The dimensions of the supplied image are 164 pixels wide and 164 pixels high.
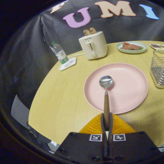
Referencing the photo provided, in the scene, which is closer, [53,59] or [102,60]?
[102,60]

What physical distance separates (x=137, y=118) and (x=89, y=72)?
11.76 inches

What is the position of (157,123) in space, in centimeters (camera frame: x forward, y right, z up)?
(7.9, 17.2, -12.3)

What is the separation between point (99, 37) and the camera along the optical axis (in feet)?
1.055

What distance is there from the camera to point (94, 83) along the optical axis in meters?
0.278

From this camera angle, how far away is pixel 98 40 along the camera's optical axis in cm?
32.7

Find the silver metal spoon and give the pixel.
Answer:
(106,91)

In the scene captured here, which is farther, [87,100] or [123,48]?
[123,48]

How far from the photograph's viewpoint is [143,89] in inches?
6.31

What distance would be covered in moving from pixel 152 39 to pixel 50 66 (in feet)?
4.049

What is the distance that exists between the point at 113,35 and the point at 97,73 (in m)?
0.596

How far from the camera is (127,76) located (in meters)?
0.230

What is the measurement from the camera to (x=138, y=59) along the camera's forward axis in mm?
274

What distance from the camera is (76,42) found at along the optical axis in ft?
2.324

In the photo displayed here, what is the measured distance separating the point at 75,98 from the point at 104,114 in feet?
0.534

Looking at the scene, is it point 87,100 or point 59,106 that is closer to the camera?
point 87,100

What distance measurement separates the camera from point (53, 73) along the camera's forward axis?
1.865 feet

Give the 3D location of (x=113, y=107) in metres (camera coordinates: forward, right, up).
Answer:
(0.181, 0.082, -0.081)
